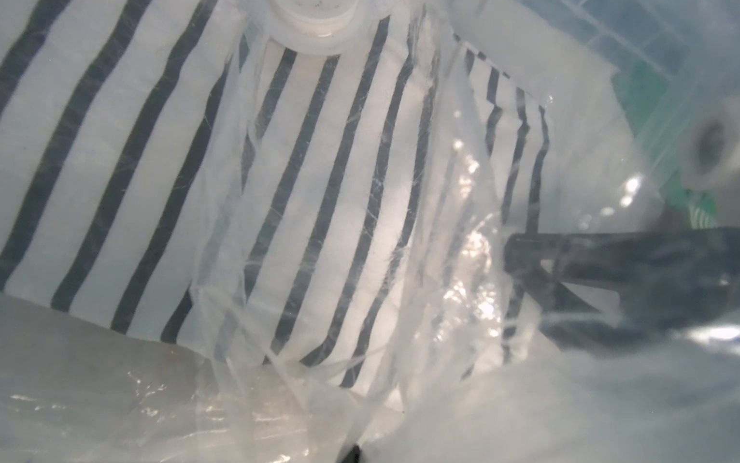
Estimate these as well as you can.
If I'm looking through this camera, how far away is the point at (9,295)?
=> 12.3 cm.
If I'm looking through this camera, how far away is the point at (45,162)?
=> 13.4 cm.
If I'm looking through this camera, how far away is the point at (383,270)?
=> 15.9 cm.
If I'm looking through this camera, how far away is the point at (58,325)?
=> 12.7 cm.
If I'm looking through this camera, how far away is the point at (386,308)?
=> 15.8 cm.
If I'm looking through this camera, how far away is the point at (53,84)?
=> 14.1 cm.
